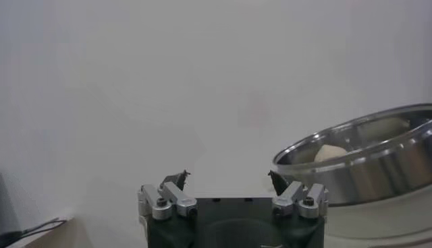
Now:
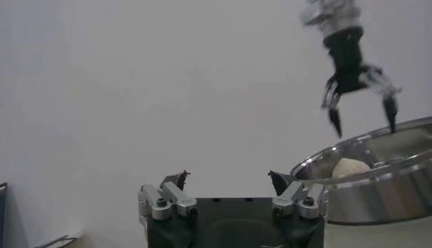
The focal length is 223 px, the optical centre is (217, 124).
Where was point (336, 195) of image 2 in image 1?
[314, 179]
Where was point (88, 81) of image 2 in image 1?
[74, 65]
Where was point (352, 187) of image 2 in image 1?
[328, 170]
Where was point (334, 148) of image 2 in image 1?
[316, 136]
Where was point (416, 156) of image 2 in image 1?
[387, 141]
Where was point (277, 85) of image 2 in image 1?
[265, 73]
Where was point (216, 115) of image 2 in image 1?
[204, 102]
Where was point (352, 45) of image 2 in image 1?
moved
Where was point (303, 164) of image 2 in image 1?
[286, 150]
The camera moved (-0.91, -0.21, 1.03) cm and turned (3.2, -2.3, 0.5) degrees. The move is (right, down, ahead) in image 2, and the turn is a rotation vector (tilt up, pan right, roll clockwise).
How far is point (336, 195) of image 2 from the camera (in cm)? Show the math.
Same point in image 1: (314, 179)
Lens distortion: small
Without the rotation = (314, 179) rotated by (-3.2, 2.3, -0.5) degrees = (327, 193)
Shift in x = 327 - 336 = -9 px, too small to triangulate
Depth by eye ≈ 33.0 cm
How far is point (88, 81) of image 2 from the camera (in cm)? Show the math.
Same point in image 1: (74, 65)
Lens distortion: small
Without the rotation = (74, 65) rotated by (-3.2, 2.3, -0.5) degrees = (88, 81)
Shift in x = 88 - 88 = 0 px, too small to triangulate
Depth by eye ≈ 68.4 cm
